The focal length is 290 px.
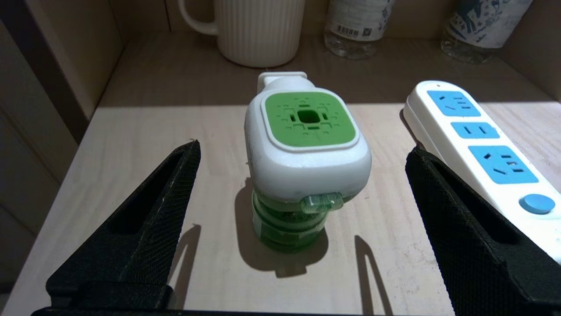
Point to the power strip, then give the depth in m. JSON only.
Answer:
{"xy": [481, 149], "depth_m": 0.193}

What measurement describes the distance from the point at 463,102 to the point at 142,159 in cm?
24.8

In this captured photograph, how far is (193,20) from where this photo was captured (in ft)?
0.880

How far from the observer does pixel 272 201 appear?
11.3 centimetres

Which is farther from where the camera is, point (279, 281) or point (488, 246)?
point (279, 281)

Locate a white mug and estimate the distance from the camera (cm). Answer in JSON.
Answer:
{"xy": [257, 30], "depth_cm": 26.3}

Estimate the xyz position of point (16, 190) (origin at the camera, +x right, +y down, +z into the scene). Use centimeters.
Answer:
(-49.3, 5.3, 53.0)

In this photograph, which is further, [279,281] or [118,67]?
[118,67]

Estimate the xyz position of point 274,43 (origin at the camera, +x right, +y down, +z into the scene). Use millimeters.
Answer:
(-6, -114, 275)

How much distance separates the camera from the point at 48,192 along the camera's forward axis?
553 millimetres

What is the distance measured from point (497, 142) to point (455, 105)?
4.2 centimetres

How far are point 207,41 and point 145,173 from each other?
19.3 cm

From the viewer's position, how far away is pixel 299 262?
0.517ft

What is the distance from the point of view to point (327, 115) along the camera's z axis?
4.68 inches

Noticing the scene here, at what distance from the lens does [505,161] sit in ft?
0.613

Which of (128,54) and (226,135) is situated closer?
(226,135)

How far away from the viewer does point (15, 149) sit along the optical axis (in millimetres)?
457

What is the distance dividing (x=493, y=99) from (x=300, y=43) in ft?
0.710

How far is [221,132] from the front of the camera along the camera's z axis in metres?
0.220
